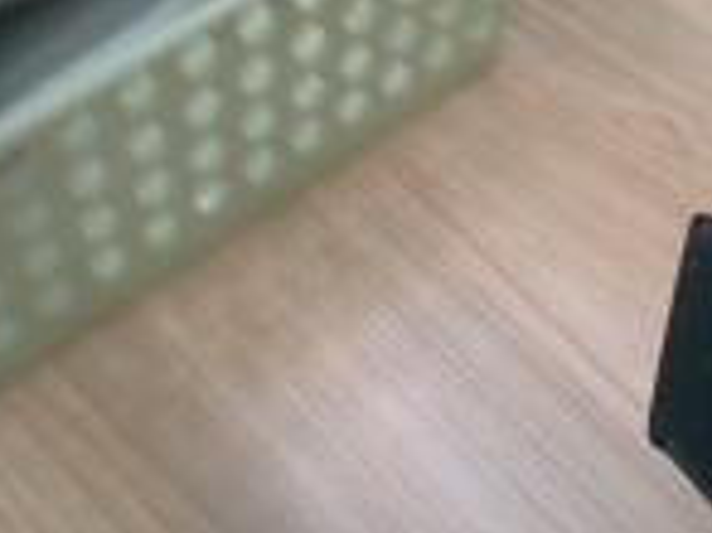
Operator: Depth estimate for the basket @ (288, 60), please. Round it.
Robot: Estimated at 23 centimeters.
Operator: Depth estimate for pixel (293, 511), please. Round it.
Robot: Estimated at 23 centimeters.
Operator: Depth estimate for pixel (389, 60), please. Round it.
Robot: Estimated at 27 centimeters.
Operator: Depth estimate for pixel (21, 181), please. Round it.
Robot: Estimated at 20 centimeters.
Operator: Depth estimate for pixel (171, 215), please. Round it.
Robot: Estimated at 24 centimeters.
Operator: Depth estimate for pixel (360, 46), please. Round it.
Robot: Estimated at 25 centimeters.
